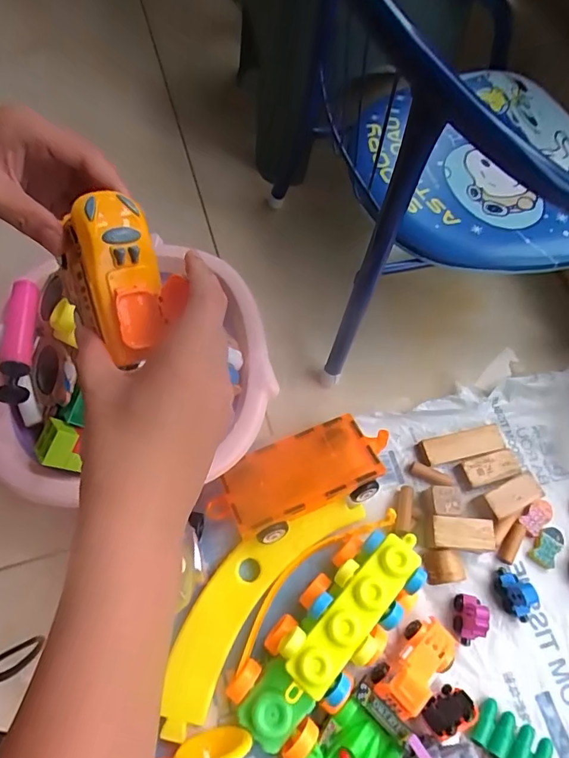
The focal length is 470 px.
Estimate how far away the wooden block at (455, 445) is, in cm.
51.9
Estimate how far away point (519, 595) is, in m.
0.442
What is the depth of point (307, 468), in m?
0.447
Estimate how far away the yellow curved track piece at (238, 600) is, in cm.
44.6
